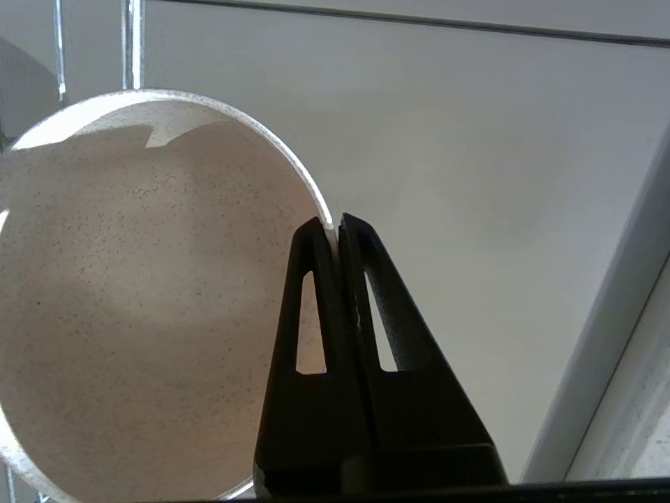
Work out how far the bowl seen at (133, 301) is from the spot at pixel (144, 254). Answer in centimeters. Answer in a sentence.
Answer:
The segment joining the bowl seen at (133, 301) and the spot at pixel (144, 254) has a length of 1.9cm.
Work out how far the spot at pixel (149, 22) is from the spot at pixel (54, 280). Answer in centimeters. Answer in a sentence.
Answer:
The segment joining the spot at pixel (149, 22) and the spot at pixel (54, 280) has a length of 17.5cm.
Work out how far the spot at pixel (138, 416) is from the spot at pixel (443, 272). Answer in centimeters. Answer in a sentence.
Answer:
The segment joining the spot at pixel (138, 416) and the spot at pixel (443, 272) has a length of 16.7cm.
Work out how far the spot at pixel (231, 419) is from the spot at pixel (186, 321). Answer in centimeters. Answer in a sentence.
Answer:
The segment joining the spot at pixel (231, 419) and the spot at pixel (186, 321) has a length of 4.3cm.
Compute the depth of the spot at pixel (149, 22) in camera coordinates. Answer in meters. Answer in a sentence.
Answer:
The camera is separated from the spot at pixel (149, 22) by 0.259m.
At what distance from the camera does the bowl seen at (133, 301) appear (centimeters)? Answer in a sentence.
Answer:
In this image, the depth of the bowl seen at (133, 301) is roughly 17.3cm.
